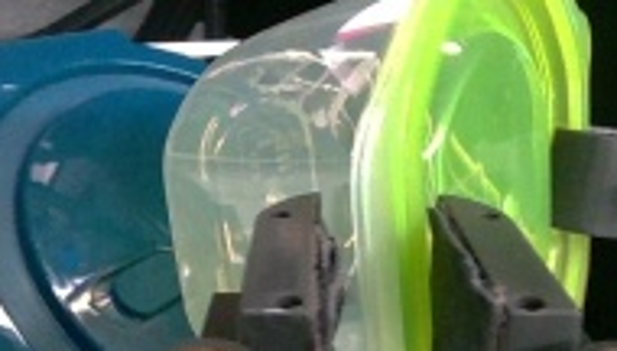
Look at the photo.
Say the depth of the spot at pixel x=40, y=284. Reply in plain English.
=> Estimated at 5.7 inches.
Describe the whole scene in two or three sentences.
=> A clear container with a bright lime-green lid is tipped on its side near the dark gripper fingers at the bottom of the view. To the left is a glossy blue object with a rounded, recessed surface. The background is mostly dark.
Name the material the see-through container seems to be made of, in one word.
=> Plastic
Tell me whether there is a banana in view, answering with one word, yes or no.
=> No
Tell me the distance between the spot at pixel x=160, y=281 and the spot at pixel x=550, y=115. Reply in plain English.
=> It comes to 4.1 inches.
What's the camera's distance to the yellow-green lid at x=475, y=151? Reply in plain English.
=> Roughly 6.5 inches from the viewpoint.
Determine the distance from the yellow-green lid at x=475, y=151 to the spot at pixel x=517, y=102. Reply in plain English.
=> 0.6 inches or so.
